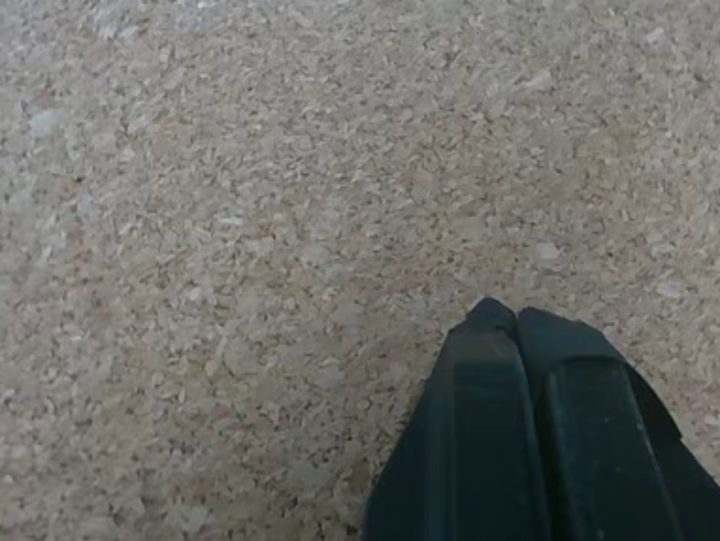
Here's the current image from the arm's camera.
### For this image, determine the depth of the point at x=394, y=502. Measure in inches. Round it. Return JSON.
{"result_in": 3}

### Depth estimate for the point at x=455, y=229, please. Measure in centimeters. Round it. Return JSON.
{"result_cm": 11}

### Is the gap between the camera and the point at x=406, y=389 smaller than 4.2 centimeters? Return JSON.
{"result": false}

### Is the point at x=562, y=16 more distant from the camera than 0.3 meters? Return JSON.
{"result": false}

